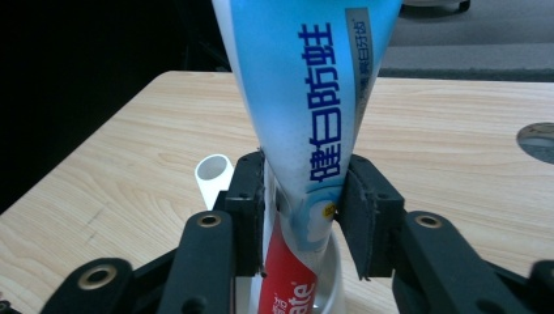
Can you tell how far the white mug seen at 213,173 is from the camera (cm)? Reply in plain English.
The estimated depth of the white mug seen at 213,173 from the camera is 17.4cm.
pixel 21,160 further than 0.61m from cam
Yes
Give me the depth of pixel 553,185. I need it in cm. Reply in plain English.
The distance between the lens and pixel 553,185 is 21.0cm.
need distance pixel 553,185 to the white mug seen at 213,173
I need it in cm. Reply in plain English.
The estimated distance from the white mug seen at 213,173 to pixel 553,185 is 24.7cm.
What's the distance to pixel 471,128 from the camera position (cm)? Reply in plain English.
From where the picture was taken, pixel 471,128 is about 26.4cm away.
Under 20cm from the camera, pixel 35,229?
No
